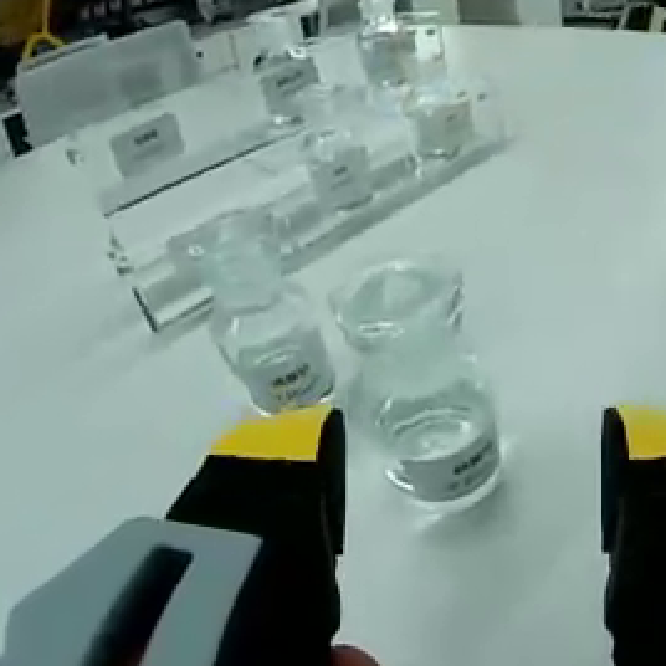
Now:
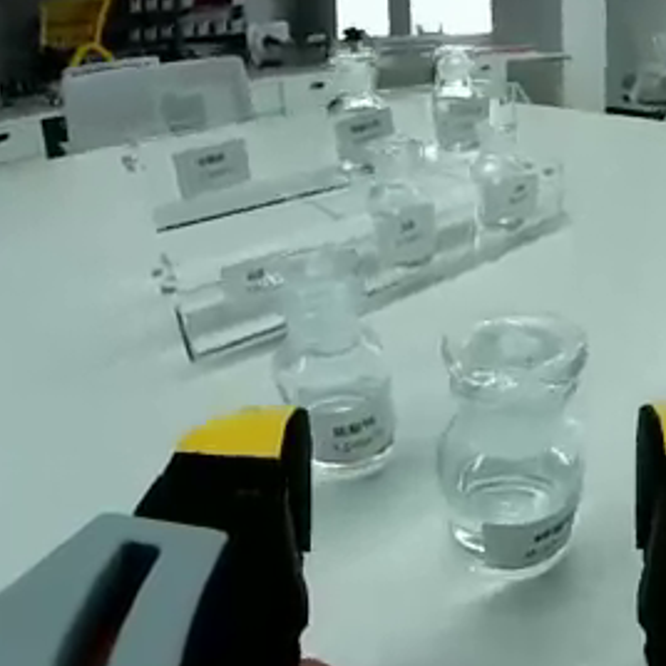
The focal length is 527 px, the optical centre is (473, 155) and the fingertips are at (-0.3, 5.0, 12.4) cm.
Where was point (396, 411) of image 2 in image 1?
[329, 356]
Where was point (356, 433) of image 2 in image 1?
[294, 381]
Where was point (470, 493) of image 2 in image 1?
[396, 433]
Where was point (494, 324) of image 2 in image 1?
[380, 270]
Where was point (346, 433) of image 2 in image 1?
[285, 382]
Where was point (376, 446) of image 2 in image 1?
[317, 391]
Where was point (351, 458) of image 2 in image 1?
[297, 406]
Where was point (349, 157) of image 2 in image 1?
[278, 111]
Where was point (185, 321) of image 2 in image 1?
[142, 298]
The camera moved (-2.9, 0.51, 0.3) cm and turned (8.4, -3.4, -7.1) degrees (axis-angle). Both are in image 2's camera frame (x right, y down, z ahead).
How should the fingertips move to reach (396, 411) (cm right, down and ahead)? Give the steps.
Match in image 1: (329, 356)
Lens distortion: too large to triangulate
Depth by eye ≈ 22.8 cm
Right of the camera ≈ -3.7 cm
Down from the camera ≈ 12.2 cm
From the fingertips = (right, down, depth) − fingertips = (-3.7, 12.2, 22.8) − (-0.3, 5.0, 12.4) = (-3.4, 7.2, 10.4) cm
Between the fingers? no
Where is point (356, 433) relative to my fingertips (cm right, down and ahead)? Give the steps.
Match in image 1: (294, 381)
Lens distortion: too large to triangulate
Depth by eye ≈ 17.6 cm
Right of the camera ≈ -4.4 cm
Down from the camera ≈ 10.5 cm
From the fingertips = (right, down, depth) − fingertips = (-4.4, 10.5, 17.6) − (-0.3, 5.0, 12.4) = (-4.1, 5.5, 5.2) cm
Between the fingers? no
